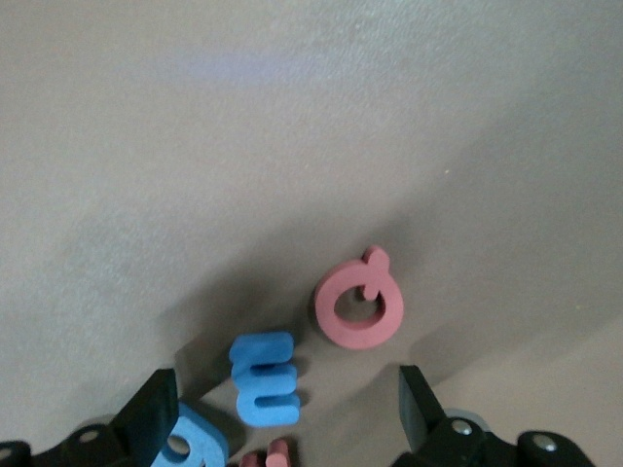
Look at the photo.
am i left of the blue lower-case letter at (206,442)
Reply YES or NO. NO
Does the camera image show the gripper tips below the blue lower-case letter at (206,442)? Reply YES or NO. NO
